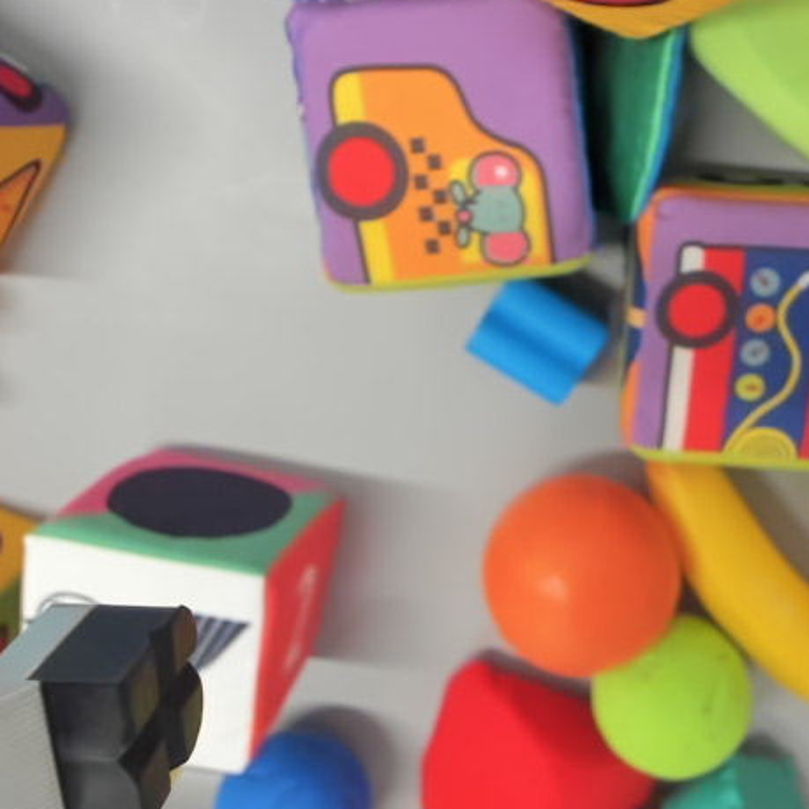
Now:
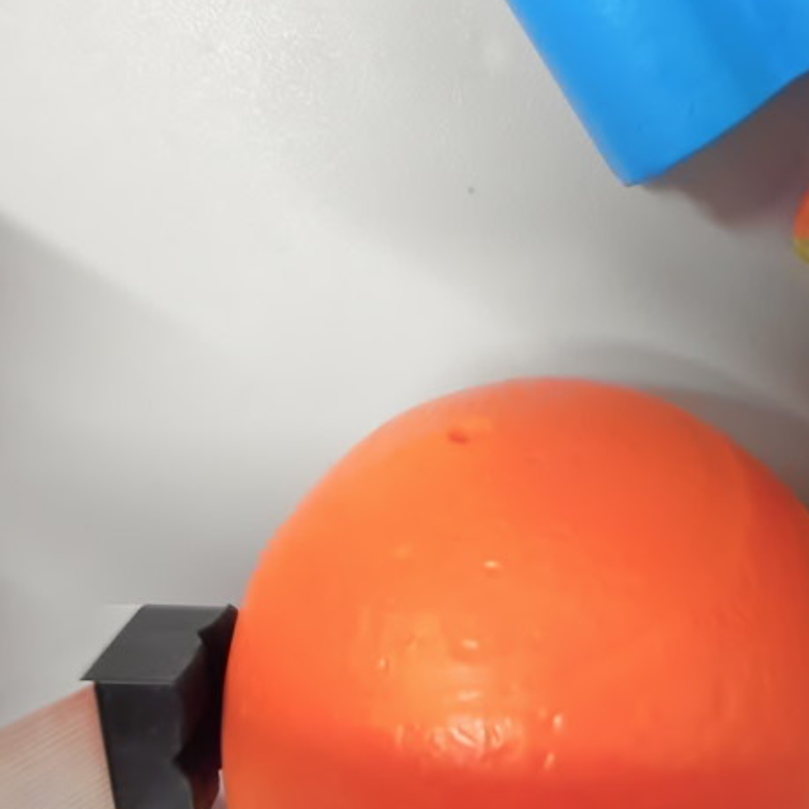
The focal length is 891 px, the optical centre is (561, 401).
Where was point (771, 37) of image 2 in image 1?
[573, 360]
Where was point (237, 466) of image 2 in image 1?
[473, 530]
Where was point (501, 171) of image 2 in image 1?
[521, 400]
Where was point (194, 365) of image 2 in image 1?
[447, 501]
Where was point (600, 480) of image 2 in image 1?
[575, 493]
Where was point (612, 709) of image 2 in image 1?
[593, 547]
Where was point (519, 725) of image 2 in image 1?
[572, 559]
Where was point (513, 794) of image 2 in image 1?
[576, 574]
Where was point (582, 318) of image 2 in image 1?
[568, 434]
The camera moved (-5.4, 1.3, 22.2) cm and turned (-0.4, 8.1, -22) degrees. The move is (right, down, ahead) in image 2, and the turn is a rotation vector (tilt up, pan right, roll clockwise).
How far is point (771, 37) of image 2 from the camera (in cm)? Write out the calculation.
Match in image 1: (573, 360)
Lens distortion: small
With the camera's turn undone = (573, 360) rotated by (0.4, -8.1, 22) degrees = (465, 337)
Disparity in x = 465 − 771 = -306 px
Pixels from centre = 465 − 561 = -96 px
Depth = (focal length × move right − pixels from centre × move ahead) ÷ disparity = (891 × (-5.4) − (-96) × 22.2) ÷ (-306) = (-4811.4 − (-2131.2)) ÷ (-306) = -2680.2 ÷ (-306) = 8.8 cm
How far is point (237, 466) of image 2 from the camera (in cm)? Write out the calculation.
Match in image 1: (473, 530)
Lens distortion: small
With the camera's turn undone = (473, 530) rotated by (0.4, -8.1, 22) degrees = (304, 459)
Disparity in x = 304 − 237 = 67 px
Pixels from centre = 304 − 561 = -257 px
Depth = (focal length × move right − pixels from centre × move ahead) ÷ disparity = (891 × (-5.4) − (-257) × 22.2) ÷ 67 = (-4811.4 − (-5705.4)) ÷ 67 = 894 ÷ 67 = 13.3 cm
